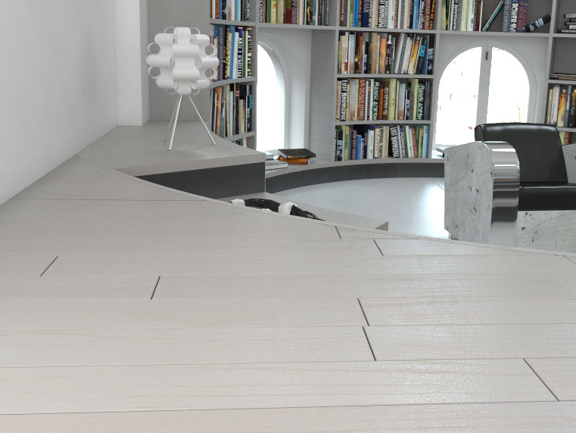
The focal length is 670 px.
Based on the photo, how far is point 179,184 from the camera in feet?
8.85

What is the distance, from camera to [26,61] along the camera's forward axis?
215 cm

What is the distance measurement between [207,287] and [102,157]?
1.52 metres

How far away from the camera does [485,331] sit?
119 cm

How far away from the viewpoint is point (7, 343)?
1.12m

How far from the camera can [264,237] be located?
1.71 metres

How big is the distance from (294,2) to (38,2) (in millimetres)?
3088

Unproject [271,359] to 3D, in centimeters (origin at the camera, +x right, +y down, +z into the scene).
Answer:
(-3, 22, 108)

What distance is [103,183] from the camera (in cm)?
228

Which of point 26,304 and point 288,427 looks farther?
point 26,304

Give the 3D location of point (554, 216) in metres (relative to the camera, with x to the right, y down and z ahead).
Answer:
(1.44, 0.00, 3.58)

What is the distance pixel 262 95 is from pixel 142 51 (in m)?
23.3

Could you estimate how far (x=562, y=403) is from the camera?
3.15 feet

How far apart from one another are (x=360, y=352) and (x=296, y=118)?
4826 mm

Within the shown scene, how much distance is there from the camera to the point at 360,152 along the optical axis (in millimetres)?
5710

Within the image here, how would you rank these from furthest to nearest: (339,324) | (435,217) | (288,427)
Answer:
(435,217), (339,324), (288,427)

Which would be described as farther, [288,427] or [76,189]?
[76,189]

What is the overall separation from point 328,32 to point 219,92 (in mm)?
1449

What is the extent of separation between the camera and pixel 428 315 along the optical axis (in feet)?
4.12

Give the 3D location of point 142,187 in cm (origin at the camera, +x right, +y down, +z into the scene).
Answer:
(-48, -10, 222)

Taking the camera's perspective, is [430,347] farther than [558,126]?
No

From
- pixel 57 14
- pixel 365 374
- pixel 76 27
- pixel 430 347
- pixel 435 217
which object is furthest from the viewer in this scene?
pixel 435 217

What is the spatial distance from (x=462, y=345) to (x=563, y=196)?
274cm
